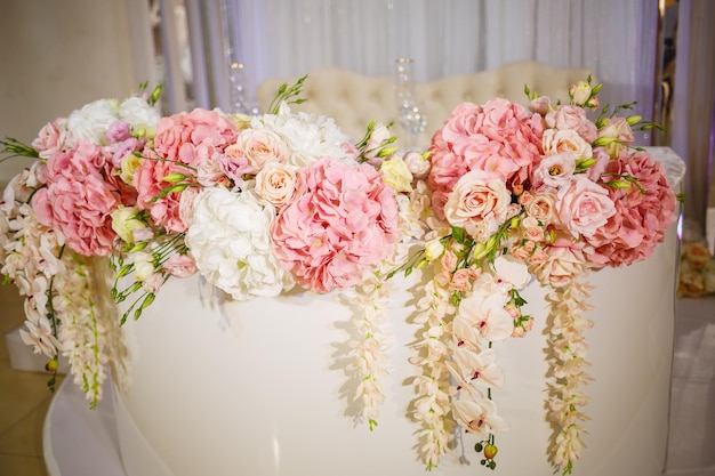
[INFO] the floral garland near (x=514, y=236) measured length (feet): 1.9
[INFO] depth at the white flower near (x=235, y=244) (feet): 4.4
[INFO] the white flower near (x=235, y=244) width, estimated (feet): 0.5
